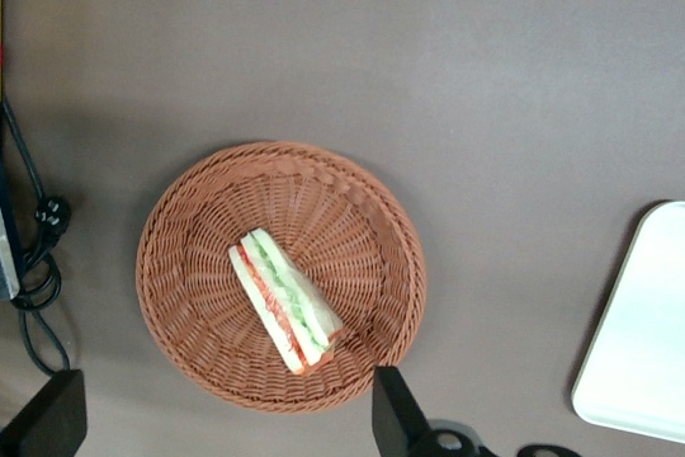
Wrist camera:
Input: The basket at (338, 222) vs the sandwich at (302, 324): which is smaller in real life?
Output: sandwich
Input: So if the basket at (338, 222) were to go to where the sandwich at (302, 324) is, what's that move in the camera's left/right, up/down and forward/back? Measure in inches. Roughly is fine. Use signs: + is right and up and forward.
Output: (-2, -4, -3)
